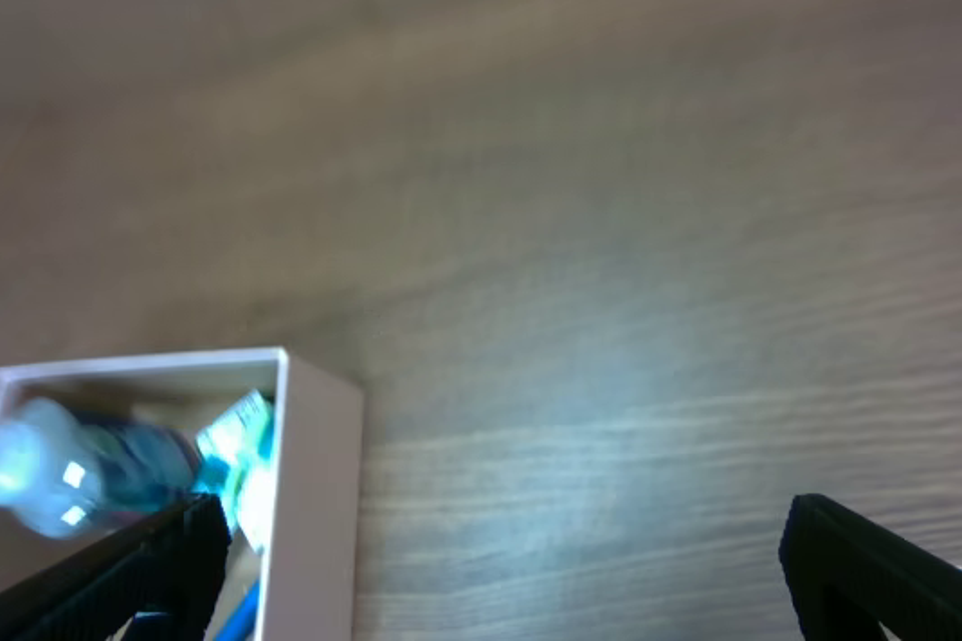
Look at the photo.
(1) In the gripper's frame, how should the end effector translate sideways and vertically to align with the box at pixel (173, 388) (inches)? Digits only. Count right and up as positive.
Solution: -8.3, -5.1
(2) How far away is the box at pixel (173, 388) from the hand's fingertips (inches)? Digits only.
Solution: 13.9
